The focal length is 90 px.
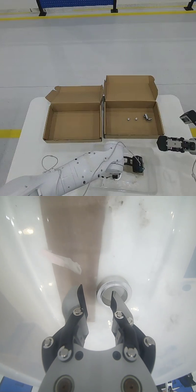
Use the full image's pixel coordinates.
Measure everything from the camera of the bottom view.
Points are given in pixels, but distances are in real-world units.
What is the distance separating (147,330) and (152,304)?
89mm

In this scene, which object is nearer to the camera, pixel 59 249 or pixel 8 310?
pixel 59 249

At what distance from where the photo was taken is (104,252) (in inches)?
4.13

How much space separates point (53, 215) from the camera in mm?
84

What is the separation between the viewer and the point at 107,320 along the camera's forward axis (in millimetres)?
184

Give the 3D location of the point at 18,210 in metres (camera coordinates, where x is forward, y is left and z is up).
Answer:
(0.080, 0.082, 0.085)

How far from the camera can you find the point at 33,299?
15.4cm

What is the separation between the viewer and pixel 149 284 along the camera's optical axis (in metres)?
0.13

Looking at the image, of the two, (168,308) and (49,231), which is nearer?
(49,231)

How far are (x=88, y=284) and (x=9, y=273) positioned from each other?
0.12 metres

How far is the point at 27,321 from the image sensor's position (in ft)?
0.63

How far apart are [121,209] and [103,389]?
0.14 meters

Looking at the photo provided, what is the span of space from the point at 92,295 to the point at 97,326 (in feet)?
0.29

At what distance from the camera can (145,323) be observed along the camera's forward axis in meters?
0.19

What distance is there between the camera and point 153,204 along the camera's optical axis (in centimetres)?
7.6

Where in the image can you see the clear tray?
(151, 251)

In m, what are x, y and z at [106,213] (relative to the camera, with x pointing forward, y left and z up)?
(0.082, -0.008, 0.078)

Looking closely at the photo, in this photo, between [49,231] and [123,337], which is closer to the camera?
[123,337]
